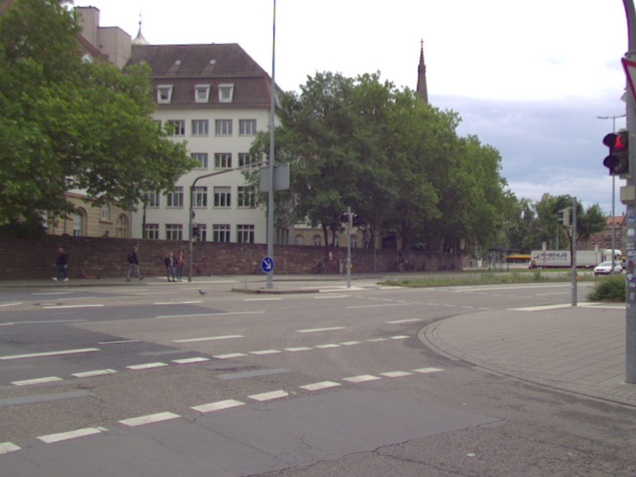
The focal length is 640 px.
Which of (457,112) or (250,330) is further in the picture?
(457,112)

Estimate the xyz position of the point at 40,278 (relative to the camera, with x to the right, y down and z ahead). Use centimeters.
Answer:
(-1424, 201, 3413)

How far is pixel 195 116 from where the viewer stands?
201 ft

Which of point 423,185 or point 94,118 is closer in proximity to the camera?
point 94,118

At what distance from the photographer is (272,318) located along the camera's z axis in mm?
14196

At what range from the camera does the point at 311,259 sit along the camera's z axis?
52.1 metres

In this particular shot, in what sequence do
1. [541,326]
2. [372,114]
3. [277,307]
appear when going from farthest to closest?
1. [372,114]
2. [277,307]
3. [541,326]

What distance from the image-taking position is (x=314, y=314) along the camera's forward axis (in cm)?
1533

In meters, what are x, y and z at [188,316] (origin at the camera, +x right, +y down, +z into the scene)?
(-2.77, 1.65, 14.09)

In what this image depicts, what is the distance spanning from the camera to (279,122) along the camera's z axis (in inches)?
2167

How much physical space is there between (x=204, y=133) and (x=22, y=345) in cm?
5328

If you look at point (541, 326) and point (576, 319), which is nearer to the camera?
point (541, 326)

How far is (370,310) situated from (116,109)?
2091 centimetres

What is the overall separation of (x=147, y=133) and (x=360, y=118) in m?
23.7

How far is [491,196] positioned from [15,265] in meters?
55.6

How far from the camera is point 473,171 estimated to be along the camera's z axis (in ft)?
219

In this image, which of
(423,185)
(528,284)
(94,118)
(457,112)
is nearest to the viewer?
(528,284)

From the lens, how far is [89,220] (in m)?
55.5

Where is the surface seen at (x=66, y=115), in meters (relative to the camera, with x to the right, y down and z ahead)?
(-11.46, -5.50, 30.20)

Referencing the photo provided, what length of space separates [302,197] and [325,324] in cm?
3664

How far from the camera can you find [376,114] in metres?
56.6

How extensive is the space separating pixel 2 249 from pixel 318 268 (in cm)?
2521

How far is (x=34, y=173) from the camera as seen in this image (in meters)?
28.8
